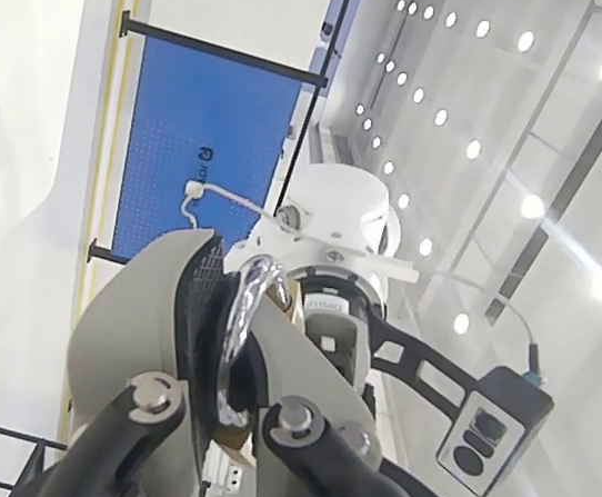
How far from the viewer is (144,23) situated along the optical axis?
10.024ft

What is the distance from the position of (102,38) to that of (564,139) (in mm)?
8657

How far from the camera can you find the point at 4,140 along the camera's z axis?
474 mm

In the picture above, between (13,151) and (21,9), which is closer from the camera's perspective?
(21,9)

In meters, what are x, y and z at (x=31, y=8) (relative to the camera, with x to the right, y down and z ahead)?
(-0.237, -0.213, 0.454)

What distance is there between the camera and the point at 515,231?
9.777 meters

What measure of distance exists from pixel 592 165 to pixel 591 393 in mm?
3666

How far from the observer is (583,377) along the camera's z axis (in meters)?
8.578

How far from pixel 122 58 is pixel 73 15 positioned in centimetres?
285.1

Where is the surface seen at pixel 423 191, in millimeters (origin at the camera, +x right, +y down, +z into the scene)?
(2479, -1137, 11301)

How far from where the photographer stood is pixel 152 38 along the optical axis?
3.096 metres

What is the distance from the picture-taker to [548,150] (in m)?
9.703

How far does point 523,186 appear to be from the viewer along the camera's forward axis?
992.1 cm

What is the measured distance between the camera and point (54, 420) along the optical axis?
418.9 centimetres

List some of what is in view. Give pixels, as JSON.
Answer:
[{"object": "shackle", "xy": [233, 341]}]

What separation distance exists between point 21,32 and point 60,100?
15.8 cm
